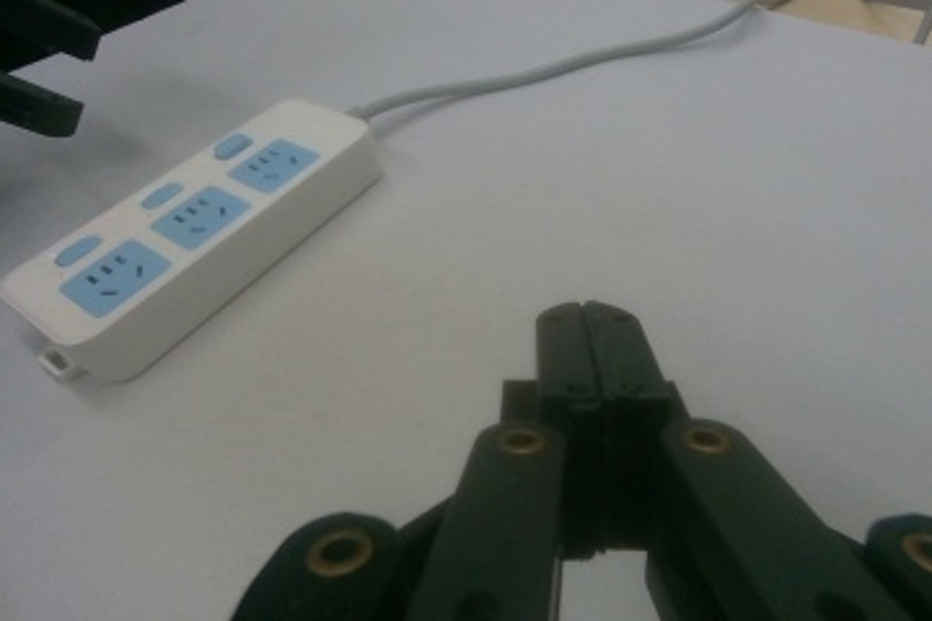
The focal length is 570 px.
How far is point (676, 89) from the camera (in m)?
0.337
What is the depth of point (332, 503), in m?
0.194
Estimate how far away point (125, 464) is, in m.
0.209
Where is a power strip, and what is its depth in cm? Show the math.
Location: (135, 278)
Edges: (51, 338), (369, 134)
Size in pixels = √((369 - 51)² + (338 - 134)²) = 378 px
Actual size ≈ 15.9 cm
Distance = focal length · actual size / size in pixels = 570 · 15.9 / 378 = 24.0 cm
